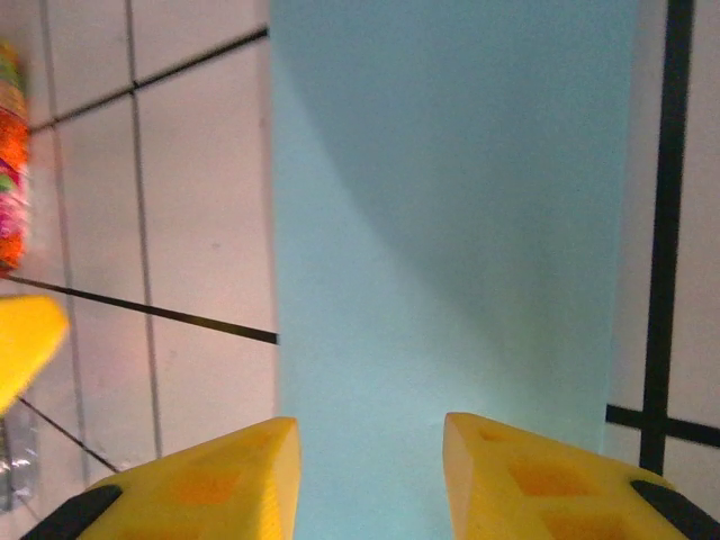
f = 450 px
Prompt: Need the farther of the spot at (321, 402) and the paper @ (450, 203) from the camera.
(1) the paper @ (450, 203) (2) the spot at (321, 402)
Response: 2

Prompt: For this image, determine the depth of the spot at (261, 253).
(1) 3.4 inches (2) 6.0 inches
Response: 2

Prompt: Compute the depth of the spot at (549, 234) in camera coordinates.
(1) 2.2 inches (2) 0.8 inches (3) 3.7 inches (4) 1.4 inches
Response: 3

